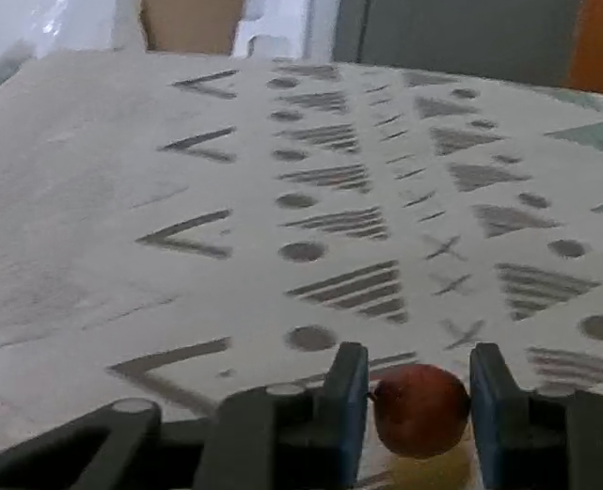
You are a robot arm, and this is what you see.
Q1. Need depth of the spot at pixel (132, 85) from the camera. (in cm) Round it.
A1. 45 centimeters

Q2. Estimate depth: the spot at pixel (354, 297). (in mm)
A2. 290 millimeters

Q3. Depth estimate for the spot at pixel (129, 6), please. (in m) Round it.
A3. 1.55 meters

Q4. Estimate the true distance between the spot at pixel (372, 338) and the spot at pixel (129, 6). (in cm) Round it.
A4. 147 centimeters

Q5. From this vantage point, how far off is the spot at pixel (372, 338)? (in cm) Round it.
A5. 27 centimeters

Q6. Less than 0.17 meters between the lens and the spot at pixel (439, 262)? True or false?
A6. false

